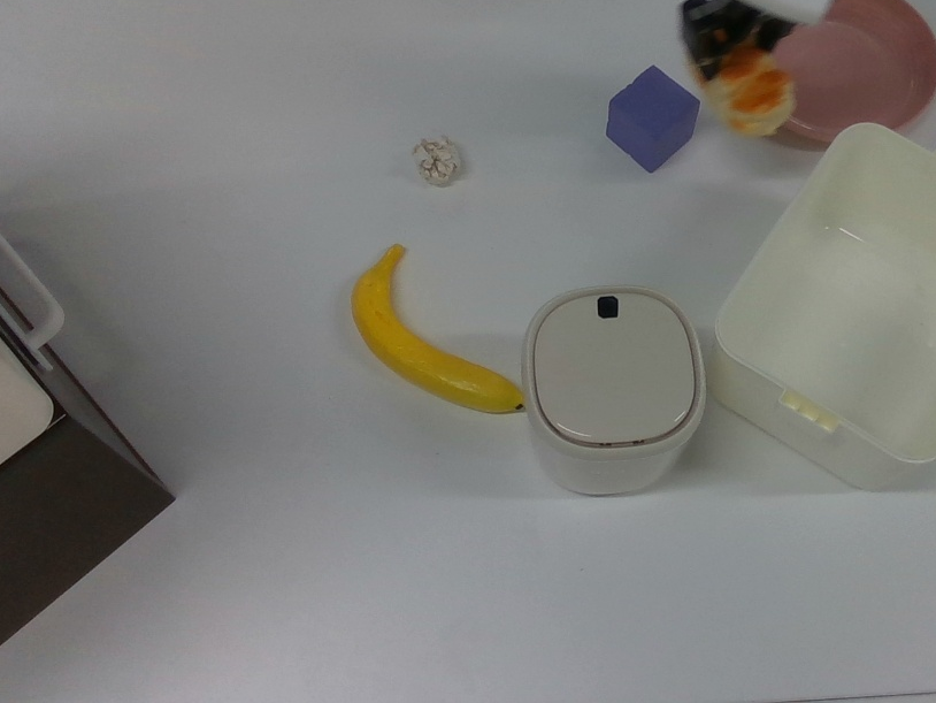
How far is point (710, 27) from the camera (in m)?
0.767
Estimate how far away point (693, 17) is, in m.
0.756
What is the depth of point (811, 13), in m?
0.654
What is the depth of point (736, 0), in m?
0.750
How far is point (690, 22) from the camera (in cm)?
76.2
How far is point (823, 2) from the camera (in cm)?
64.9
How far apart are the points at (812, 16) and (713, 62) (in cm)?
17.6
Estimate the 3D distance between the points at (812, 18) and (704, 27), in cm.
11.5
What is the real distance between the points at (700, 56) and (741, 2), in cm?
6.3
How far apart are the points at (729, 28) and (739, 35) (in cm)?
1.4
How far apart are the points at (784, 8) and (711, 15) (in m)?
0.113
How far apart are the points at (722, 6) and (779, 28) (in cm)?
8.2
